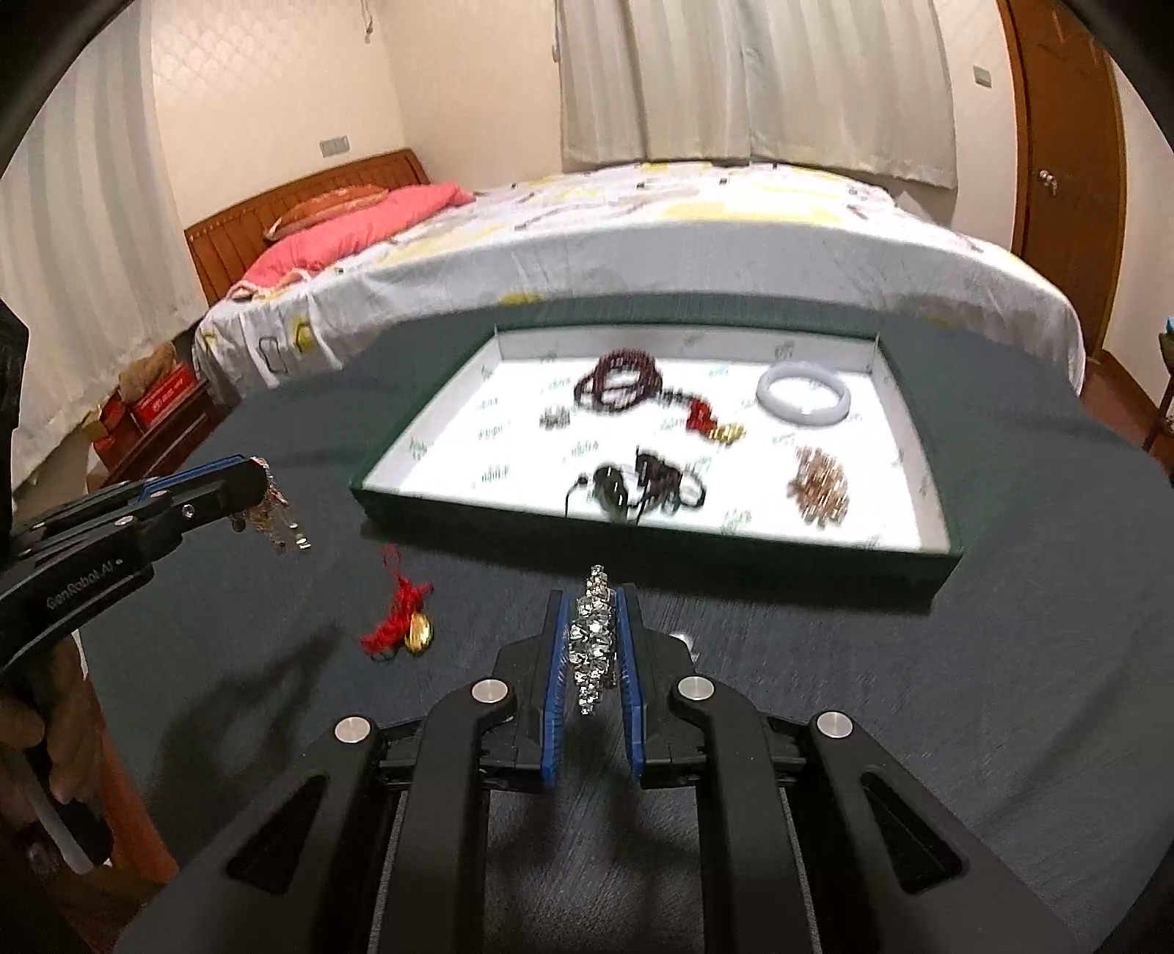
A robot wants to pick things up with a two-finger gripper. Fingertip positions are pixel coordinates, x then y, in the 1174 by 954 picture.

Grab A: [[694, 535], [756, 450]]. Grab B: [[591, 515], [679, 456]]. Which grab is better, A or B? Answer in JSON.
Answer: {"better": "B", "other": "misses"}

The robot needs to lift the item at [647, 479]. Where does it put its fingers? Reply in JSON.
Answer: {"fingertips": [[576, 500], [722, 485]]}

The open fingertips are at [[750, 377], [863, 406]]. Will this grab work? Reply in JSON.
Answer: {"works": true}

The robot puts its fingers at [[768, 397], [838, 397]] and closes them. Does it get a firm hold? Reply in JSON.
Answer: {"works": false, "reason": "too_narrow"}

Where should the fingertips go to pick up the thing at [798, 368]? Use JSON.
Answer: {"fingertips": [[743, 385], [863, 407]]}

